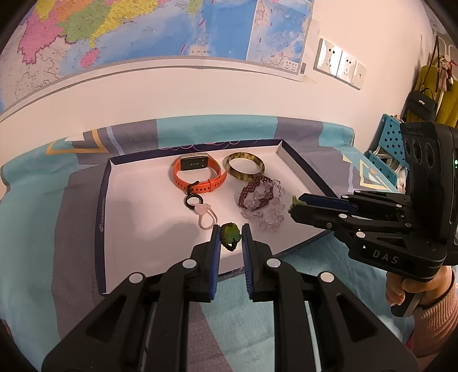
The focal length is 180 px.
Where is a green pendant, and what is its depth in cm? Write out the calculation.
Position in the image: (231, 234)
Endpoints: (230, 251), (231, 222)
Span in pixels = sqrt((231 - 230)**2 + (251 - 222)**2) = 29 px
Real span ~ 2.1 cm
Distance = focal length * real span / span in pixels = 180 * 2.1 / 29 = 13.0 cm
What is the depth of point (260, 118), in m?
0.350
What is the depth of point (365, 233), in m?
0.090
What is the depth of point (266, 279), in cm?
7.0
